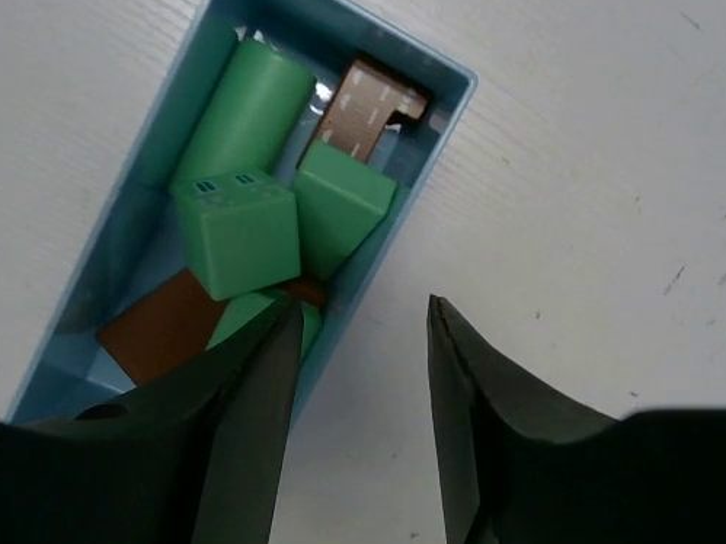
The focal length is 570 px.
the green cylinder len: 4.4 cm.
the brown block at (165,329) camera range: 19.9 cm.
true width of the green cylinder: 2.8 cm.
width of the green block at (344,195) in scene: 2.5 cm.
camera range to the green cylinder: 18.8 cm.
